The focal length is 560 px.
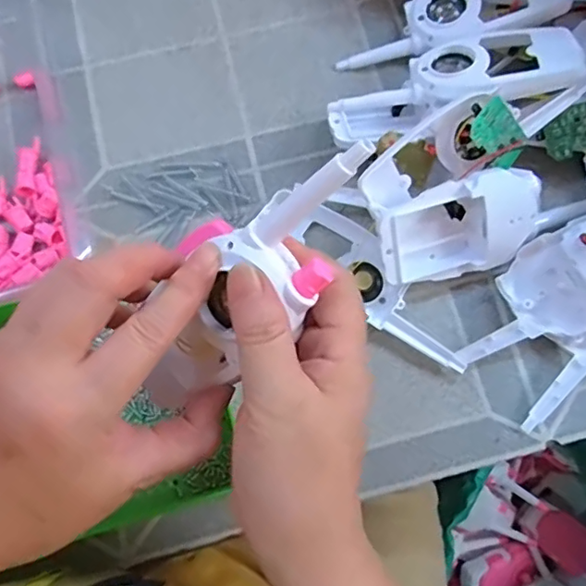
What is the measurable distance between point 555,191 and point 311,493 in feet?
0.996

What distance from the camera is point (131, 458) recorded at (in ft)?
0.758

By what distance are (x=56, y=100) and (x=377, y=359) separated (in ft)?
1.003

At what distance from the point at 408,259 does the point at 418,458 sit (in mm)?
129

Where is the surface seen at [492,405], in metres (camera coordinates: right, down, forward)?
(0.130, 0.073, 0.365)

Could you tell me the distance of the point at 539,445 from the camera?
14.19 inches

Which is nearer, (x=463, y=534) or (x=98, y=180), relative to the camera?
(x=98, y=180)

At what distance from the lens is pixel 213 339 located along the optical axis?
0.250 meters

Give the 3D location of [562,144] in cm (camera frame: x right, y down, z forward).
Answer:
(18.4, -10.1, 38.1)

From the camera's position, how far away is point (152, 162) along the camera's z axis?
41.1 centimetres

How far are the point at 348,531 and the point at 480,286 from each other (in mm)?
217

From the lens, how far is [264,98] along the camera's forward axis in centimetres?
41.6

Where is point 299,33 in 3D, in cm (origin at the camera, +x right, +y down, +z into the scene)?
(0.5, -20.1, 43.3)

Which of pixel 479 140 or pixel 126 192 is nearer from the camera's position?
pixel 479 140

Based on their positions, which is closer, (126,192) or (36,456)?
(36,456)

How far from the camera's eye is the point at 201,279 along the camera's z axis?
23.4cm

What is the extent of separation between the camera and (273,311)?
0.223m

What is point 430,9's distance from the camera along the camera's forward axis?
1.343 feet

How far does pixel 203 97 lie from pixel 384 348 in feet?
0.752

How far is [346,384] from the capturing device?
0.757 feet

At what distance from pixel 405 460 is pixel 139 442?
191 mm

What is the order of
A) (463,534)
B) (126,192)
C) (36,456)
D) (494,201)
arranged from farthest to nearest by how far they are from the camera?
(463,534), (126,192), (494,201), (36,456)

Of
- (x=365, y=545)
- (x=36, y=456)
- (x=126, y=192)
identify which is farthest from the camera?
(x=126, y=192)
